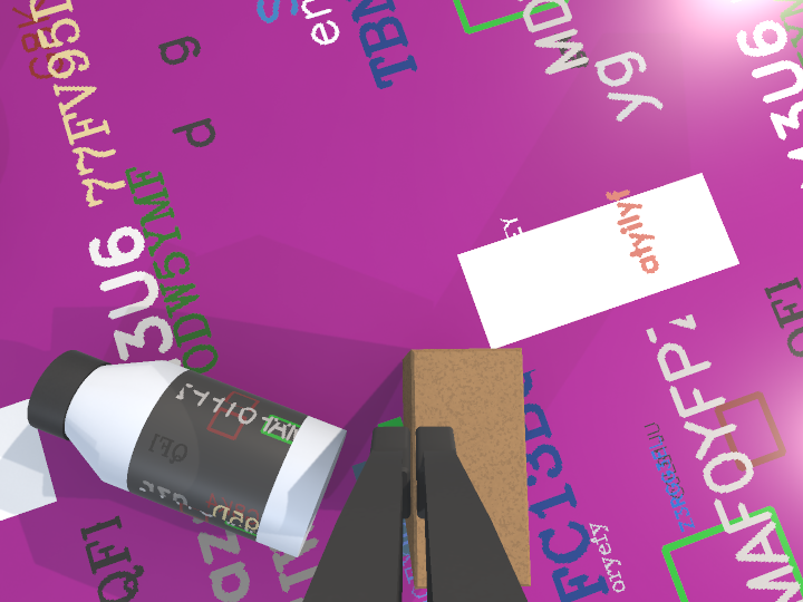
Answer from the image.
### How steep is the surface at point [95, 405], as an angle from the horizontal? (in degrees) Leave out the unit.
28

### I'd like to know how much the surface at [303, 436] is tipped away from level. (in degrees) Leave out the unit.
51

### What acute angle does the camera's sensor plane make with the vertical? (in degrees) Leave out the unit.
83

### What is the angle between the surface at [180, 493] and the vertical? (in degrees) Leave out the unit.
55

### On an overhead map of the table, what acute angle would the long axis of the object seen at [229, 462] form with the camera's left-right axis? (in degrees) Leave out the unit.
21

